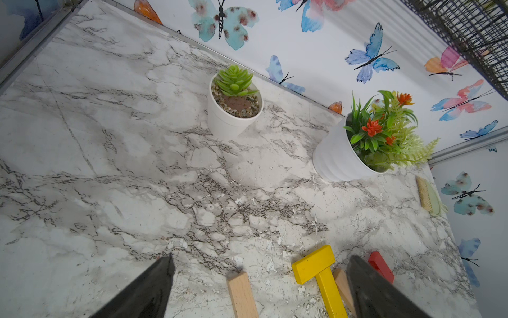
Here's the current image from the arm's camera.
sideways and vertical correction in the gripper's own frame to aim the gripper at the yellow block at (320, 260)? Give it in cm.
You'd move 11.9 cm to the right and 21.3 cm down.
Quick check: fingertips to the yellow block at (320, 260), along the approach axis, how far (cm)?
15.6 cm in the pointing direction.
